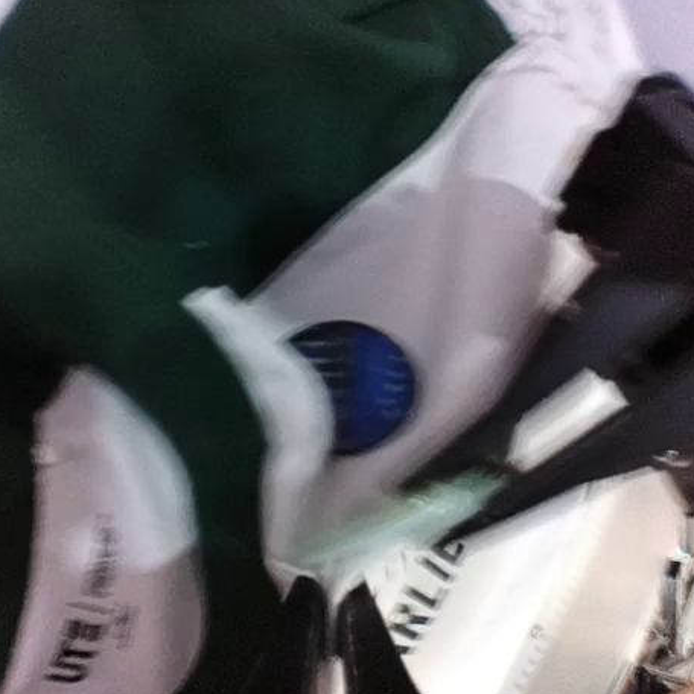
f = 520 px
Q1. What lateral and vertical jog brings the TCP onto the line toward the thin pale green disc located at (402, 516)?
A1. right 12 mm / up 25 mm

